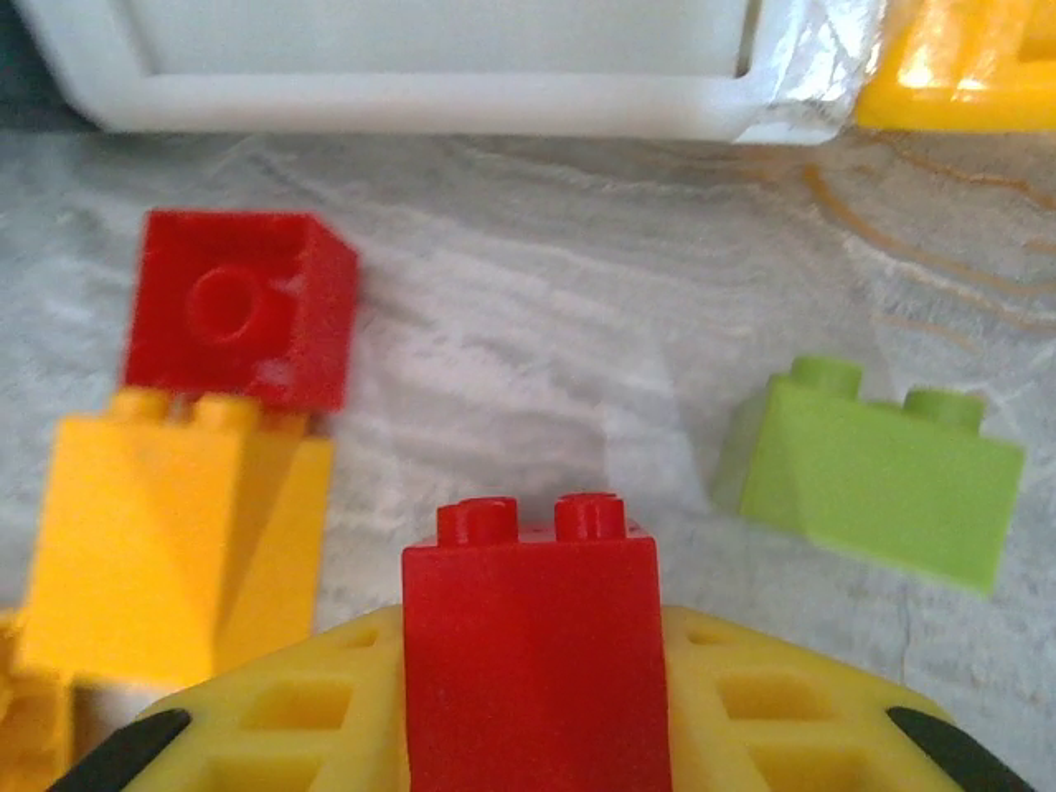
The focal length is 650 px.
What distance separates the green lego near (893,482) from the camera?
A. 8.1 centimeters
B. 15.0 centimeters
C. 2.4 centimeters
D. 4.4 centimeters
A
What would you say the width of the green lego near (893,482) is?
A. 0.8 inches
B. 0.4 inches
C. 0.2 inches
A
